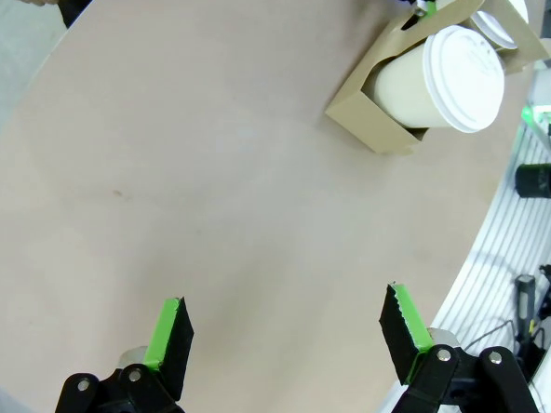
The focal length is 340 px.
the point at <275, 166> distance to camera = 37 centimetres
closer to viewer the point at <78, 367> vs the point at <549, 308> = The point at <78, 367>
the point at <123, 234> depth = 34 centimetres
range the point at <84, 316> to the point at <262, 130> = 29 centimetres
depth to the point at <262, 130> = 37 centimetres
